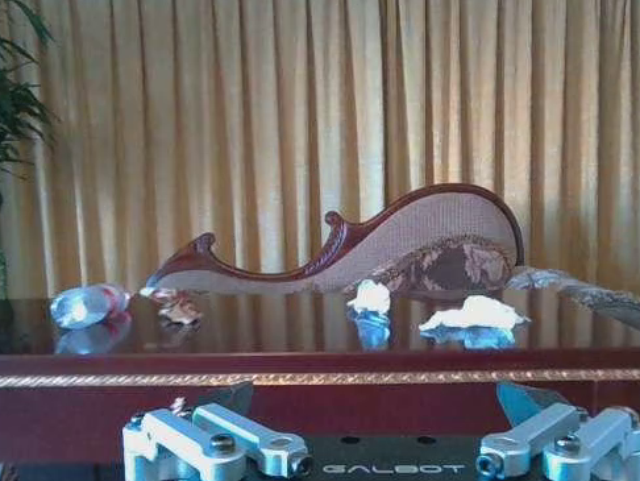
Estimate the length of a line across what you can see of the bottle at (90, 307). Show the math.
Real size ≈ 6.0 cm
Edges: (86, 285), (94, 323)
Apparent size = sqrt((94 - 86)^2 + (323 - 285)^2) = 39 px
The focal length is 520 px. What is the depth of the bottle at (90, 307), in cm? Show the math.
Distance = focal length * real size / apparent size = 520 * 6.0 / 39 = 80.0 cm
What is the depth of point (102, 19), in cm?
267.7
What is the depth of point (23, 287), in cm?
283.2
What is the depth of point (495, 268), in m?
1.951
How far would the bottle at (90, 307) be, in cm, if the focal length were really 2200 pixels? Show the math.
Distance = focal length * real size / apparent size = 2200 * 6.0 / 39 = 338.5 cm
